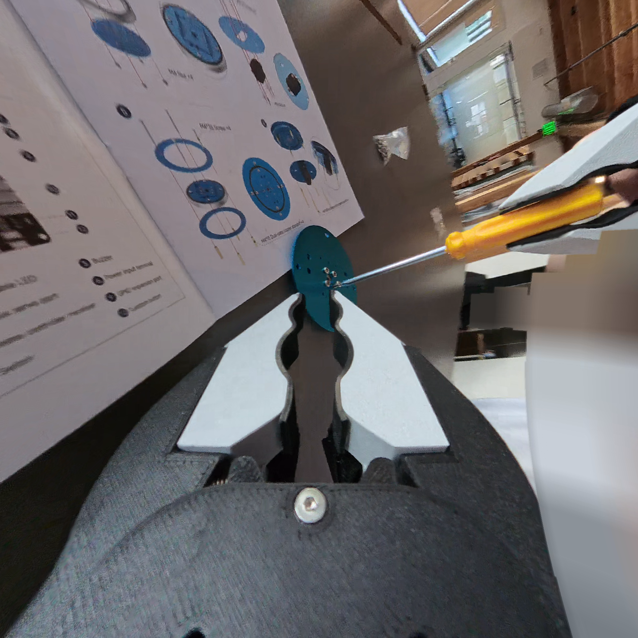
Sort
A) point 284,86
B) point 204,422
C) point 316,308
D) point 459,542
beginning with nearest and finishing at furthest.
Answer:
point 459,542
point 204,422
point 316,308
point 284,86

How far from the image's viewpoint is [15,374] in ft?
0.213

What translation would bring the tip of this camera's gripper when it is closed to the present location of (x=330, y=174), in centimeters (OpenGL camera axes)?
(1.1, 11.6, -8.9)

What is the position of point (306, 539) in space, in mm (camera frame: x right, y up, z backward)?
(-2, -38, -46)

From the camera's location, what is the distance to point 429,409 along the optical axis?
72 mm

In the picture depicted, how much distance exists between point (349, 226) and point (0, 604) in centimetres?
26.6

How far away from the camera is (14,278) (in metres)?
0.068

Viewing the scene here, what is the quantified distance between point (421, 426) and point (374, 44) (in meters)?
0.626

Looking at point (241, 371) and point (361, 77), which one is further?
point (361, 77)

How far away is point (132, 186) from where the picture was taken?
4.13 inches

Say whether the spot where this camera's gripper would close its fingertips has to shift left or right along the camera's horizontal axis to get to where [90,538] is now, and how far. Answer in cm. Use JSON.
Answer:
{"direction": "left", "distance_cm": 4.2}

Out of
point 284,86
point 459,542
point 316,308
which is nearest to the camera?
point 459,542

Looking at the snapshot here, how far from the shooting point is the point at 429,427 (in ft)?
0.222

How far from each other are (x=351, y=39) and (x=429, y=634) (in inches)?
20.73

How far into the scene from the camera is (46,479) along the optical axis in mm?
74

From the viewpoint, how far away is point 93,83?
10.1 centimetres

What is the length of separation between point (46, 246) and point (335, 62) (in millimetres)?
362

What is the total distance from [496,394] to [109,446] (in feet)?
10.373

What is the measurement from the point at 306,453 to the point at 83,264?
0.447 ft

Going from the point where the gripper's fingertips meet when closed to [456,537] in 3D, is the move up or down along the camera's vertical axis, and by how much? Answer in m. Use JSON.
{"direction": "down", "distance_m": 0.052}

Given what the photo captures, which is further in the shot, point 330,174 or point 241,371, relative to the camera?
point 330,174

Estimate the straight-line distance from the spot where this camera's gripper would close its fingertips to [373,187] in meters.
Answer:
0.233

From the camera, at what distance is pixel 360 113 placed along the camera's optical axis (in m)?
0.335

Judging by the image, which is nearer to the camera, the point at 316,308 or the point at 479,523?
the point at 479,523

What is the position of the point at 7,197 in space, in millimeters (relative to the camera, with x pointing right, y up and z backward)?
(-81, 32, -70)

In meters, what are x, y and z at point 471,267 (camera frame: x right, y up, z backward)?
(2.455, 0.820, -4.303)

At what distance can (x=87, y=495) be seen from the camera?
0.080 metres
